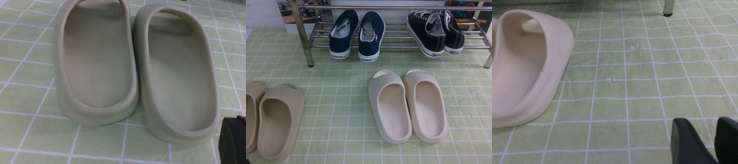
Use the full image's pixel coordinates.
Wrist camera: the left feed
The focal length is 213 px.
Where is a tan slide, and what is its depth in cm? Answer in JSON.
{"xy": [180, 74], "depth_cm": 27.9}
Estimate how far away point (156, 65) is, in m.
0.281
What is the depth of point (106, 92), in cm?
23.8
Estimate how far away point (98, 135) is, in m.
0.226
